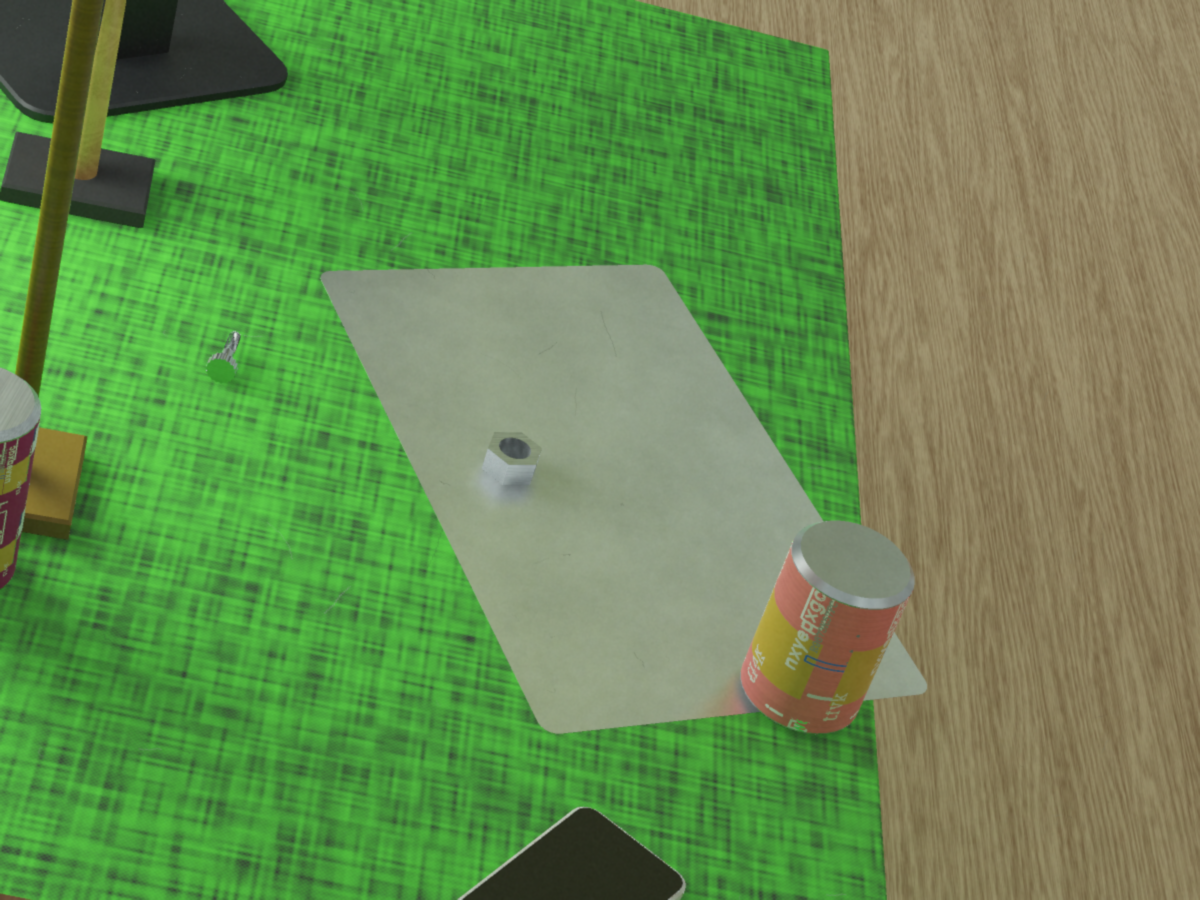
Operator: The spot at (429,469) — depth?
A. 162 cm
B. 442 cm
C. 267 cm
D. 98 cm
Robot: A.
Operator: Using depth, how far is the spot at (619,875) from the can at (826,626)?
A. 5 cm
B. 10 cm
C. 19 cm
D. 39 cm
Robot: C.
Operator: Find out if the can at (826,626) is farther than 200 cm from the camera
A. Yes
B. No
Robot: B.
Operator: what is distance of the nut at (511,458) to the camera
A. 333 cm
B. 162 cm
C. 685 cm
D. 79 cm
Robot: B.
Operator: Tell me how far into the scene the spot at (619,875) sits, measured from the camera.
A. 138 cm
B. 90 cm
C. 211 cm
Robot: A.
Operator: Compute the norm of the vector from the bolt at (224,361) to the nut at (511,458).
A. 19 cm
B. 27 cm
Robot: A.
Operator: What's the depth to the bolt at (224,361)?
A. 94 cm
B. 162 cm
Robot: B.
